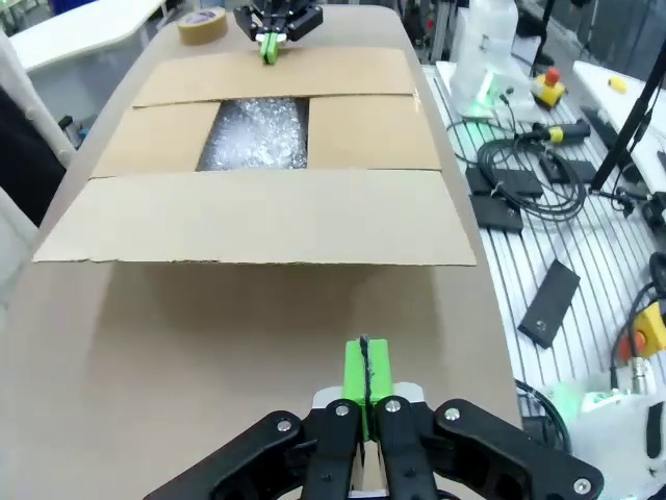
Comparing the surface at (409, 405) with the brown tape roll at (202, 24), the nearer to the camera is the surface at (409, 405).
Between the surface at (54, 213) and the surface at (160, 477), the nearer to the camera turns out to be the surface at (160, 477).
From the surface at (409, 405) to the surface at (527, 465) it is 3.9 centimetres.
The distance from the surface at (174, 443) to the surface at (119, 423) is 6.2 centimetres.
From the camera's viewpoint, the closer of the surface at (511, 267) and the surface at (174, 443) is the surface at (174, 443).
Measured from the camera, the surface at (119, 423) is 29.5 centimetres away.
